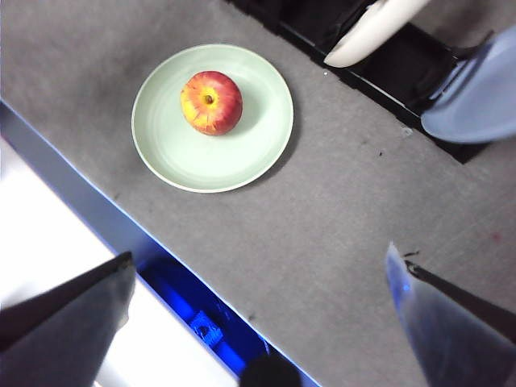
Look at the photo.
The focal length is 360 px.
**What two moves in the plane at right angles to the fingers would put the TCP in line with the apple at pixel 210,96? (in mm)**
left 60 mm, up 25 mm

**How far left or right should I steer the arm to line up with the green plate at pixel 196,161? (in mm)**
left 84 mm

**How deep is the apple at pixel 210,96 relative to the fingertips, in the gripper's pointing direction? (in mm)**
308 mm

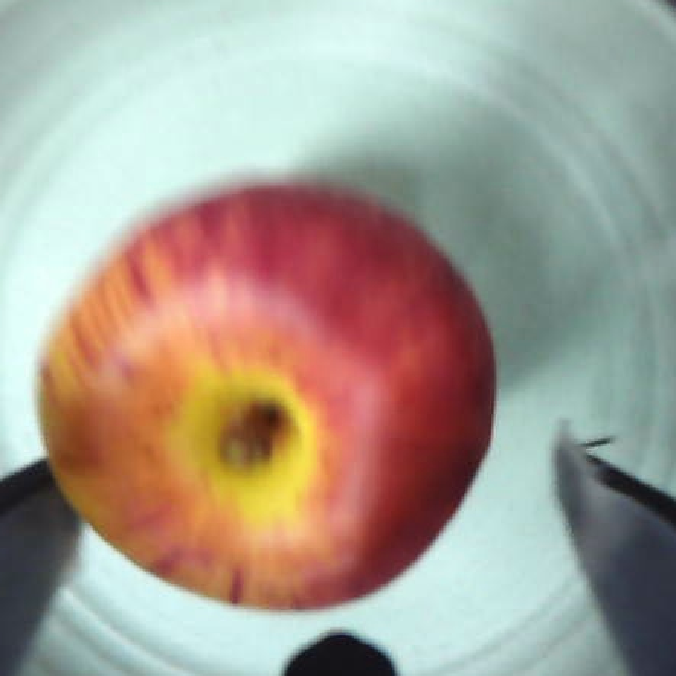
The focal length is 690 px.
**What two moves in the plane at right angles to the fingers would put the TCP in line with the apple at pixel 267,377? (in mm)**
left 8 mm, up 33 mm

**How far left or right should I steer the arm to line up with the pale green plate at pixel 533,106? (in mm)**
right 42 mm

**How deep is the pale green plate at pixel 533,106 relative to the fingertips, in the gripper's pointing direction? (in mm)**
34 mm

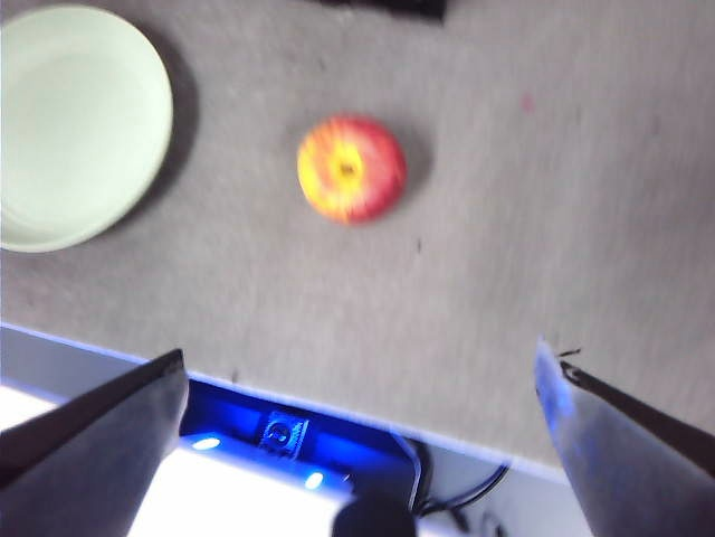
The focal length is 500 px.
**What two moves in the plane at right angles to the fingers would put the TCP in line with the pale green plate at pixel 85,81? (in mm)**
left 229 mm, up 64 mm

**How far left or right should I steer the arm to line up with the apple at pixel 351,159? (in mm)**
left 9 mm

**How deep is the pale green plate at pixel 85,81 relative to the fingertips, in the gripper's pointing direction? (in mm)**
326 mm

